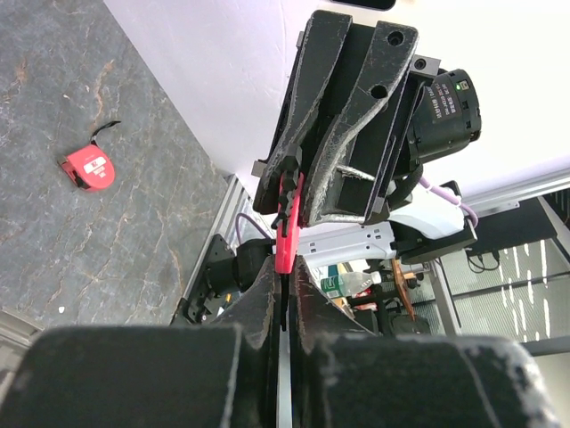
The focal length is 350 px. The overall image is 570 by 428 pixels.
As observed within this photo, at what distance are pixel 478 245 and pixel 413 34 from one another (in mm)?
908

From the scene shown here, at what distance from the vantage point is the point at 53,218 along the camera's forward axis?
411 millimetres

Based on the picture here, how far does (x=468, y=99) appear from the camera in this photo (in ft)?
0.80

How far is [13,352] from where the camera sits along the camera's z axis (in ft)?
1.07

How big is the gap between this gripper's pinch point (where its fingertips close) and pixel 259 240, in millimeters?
458

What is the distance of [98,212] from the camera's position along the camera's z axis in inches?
18.57

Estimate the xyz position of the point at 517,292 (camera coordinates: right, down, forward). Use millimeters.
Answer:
(2364, 799, 3590)

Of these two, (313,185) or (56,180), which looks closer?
(313,185)

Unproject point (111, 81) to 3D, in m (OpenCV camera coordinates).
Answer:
(-0.294, -0.219, 0.568)

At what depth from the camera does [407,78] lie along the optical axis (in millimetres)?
193

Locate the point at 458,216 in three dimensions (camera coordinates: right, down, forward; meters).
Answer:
(0.222, 0.002, 0.459)

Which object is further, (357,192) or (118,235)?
(118,235)

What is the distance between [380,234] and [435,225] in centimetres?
10.1

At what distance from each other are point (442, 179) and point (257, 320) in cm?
82.9

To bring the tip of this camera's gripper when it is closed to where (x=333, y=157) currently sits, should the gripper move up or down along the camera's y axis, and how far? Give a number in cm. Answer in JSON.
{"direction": "up", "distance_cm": 4.3}

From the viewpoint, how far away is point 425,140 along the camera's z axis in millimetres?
260

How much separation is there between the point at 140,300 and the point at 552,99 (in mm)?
814

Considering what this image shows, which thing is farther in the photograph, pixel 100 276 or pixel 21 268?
pixel 100 276

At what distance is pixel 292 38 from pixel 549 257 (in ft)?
12.94

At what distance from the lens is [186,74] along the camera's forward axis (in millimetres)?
710

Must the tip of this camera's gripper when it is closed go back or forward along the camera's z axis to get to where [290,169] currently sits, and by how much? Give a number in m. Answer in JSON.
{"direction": "back", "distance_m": 0.019}

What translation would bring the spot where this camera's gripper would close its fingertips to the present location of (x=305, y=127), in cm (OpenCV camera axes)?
(0.8, -5.7, -0.2)

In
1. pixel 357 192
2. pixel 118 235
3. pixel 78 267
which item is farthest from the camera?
pixel 118 235

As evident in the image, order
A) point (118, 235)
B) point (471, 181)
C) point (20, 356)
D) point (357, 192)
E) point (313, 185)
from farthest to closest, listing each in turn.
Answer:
point (471, 181)
point (118, 235)
point (20, 356)
point (357, 192)
point (313, 185)

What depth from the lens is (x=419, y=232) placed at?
0.52 m

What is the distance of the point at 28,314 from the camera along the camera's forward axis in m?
0.36

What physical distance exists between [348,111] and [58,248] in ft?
1.31
